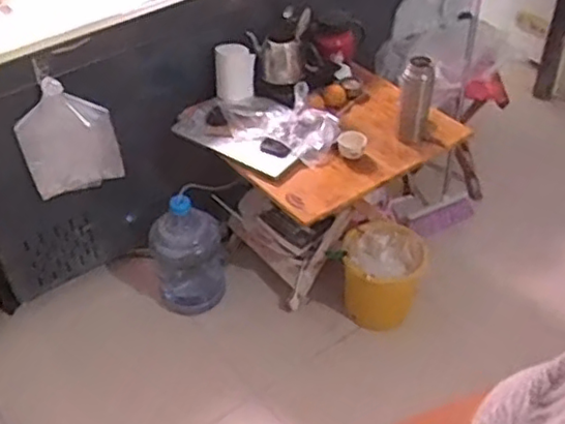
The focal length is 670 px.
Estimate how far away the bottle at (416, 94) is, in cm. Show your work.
Edges: (416, 56), (415, 144)
Physical span ≈ 23.5 cm
Span in pixels = sqrt((416 - 415)^2 + (144 - 56)^2) = 88 px
Depth = focal length * physical span / span in pixels = 670 * 23.5 / 88 = 178.9 cm
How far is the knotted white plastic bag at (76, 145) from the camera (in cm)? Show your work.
Edges: (46, 76), (79, 190)
Physical span ≈ 31.3 cm
Span in pixels = sqrt((79 - 46)^2 + (190 - 76)^2) = 119 px
Depth = focal length * physical span / span in pixels = 670 * 31.3 / 119 = 176.2 cm
